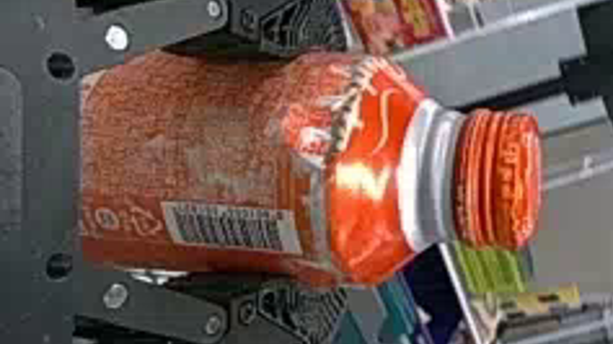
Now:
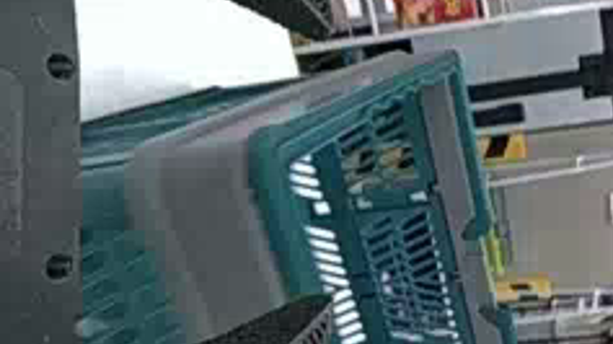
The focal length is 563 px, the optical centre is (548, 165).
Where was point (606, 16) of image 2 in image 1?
[583, 14]
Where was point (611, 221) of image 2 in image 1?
out of view
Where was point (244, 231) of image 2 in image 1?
out of view
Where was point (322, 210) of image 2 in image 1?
hidden
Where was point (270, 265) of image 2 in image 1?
out of view
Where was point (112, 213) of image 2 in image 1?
out of view
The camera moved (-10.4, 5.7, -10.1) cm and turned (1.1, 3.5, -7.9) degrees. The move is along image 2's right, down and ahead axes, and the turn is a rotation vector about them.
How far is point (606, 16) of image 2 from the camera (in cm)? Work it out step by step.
Same point in image 1: (583, 14)
Lens distortion: small
Without the rotation = (583, 14) rotated by (-1.1, -3.5, 7.9) degrees = (568, 30)
Shift in x = 568 - 606 = -38 px
Pixels from centre = 568 - 548 = 20 px
Depth = (focal length * move right - pixels from centre * move ahead) / shift = (563 * (-10.4) - 20 * (-10.1)) / (-38) = (-5855.2 - (-202)) / (-38) = -5653.2 / (-38) = 148.8 cm
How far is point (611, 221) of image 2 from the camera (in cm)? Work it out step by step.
Same point in image 1: out of view, so can't triangulate
Depth ≈ 232.5 cm
